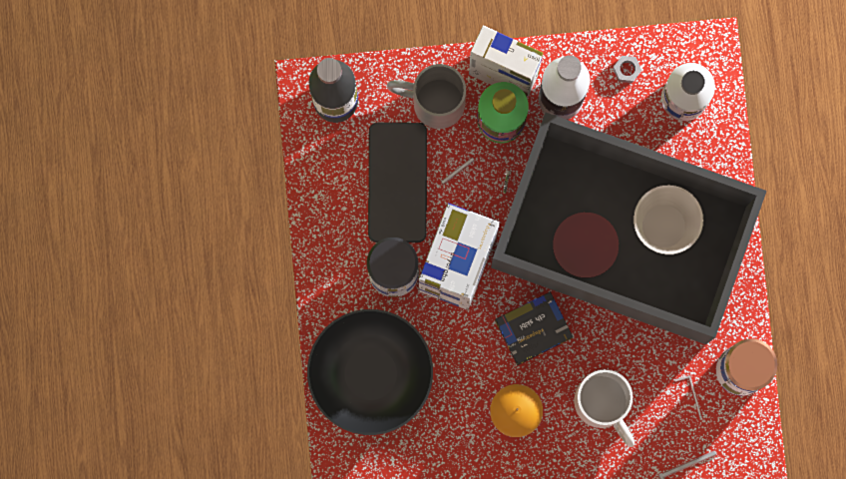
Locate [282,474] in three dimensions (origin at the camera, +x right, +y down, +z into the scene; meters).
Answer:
(-0.230, 0.385, 4.438)

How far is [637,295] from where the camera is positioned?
356.0 centimetres

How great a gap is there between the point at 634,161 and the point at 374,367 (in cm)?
43.4

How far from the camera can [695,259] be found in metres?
3.565

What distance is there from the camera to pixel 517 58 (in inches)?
135.04

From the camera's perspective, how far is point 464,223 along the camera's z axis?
3404 mm

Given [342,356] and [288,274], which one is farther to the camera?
[288,274]

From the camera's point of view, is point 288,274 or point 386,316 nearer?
point 386,316

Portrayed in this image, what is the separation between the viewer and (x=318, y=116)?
359.1cm

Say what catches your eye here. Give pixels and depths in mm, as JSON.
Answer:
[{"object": "bowl", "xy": [370, 371], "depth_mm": 3549}, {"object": "box", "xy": [534, 328], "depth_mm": 3529}]

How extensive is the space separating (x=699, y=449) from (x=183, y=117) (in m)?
1.319

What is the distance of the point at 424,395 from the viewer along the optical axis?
350.9 cm

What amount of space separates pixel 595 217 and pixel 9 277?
128.9 cm

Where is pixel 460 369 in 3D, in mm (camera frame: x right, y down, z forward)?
(49, 171, 3553)

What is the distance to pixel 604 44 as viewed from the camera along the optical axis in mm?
3601

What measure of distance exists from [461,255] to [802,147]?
1.254 meters

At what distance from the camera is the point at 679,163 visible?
3461 millimetres
